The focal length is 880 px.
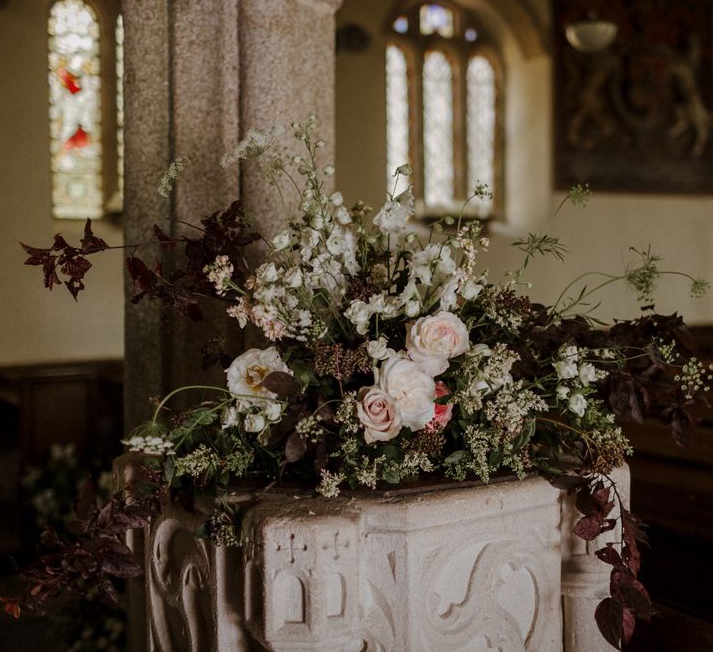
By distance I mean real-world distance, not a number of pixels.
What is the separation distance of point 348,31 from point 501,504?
578 cm

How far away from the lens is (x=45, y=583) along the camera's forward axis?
5.09ft

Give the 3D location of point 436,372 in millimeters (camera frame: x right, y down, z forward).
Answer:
(147, 86, 1625)

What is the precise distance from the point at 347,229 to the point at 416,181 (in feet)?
19.3

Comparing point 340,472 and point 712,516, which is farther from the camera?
point 712,516

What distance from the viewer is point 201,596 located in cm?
173

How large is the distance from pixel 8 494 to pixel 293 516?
3999mm

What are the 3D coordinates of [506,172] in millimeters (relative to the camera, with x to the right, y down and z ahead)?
(1362, -1393, 8015)

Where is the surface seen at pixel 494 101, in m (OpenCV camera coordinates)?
(1.25, -2.04, 8.02)

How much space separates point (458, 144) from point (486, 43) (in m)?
0.94

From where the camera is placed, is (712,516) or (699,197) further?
(699,197)

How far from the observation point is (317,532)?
1472 mm

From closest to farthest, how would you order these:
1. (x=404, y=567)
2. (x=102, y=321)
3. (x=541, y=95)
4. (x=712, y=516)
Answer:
(x=404, y=567) < (x=712, y=516) < (x=102, y=321) < (x=541, y=95)

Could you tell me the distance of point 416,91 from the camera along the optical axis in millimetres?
7613

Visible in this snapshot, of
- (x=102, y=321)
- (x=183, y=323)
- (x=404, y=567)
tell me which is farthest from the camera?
(x=102, y=321)

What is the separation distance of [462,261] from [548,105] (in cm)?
656

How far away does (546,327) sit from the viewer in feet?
5.91

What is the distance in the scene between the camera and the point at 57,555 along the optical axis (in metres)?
1.56

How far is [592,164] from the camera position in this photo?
8071 mm

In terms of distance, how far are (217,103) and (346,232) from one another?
66cm

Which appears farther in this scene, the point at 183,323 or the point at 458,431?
the point at 183,323

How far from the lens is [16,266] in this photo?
539 centimetres

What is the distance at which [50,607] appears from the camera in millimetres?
3508
